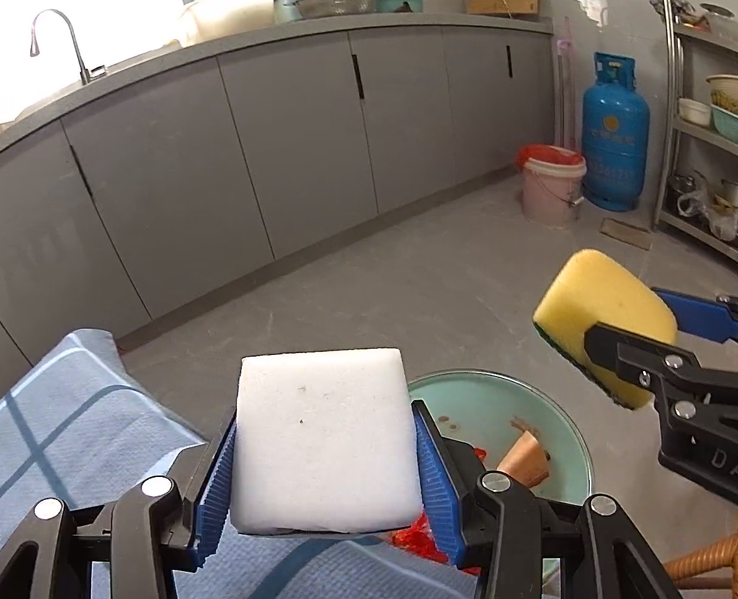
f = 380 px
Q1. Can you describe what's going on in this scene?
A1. Two grippers with blue pads are holding sponge-like blocks, one white and one yellow, in a kitchen. Below them are a blue checked cloth and a round greenish container with red plastic and other scraps in it. Grey cabinets, a blue gas cylinder, a pink bucket and a metal shelf stand in the background.

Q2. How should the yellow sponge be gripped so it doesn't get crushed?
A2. Squeeze it gently from opposite sides, since it looks soft and would deform under a hard grip.

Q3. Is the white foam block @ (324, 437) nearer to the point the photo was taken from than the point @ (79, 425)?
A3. yes

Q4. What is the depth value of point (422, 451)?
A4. ~9.8 cm

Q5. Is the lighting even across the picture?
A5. No, the window area at the upper left is washed out and very bright, while the rest of the room is dimmer.

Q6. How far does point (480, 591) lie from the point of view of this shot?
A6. ~5.2 cm

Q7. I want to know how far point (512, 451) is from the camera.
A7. ~31.9 cm

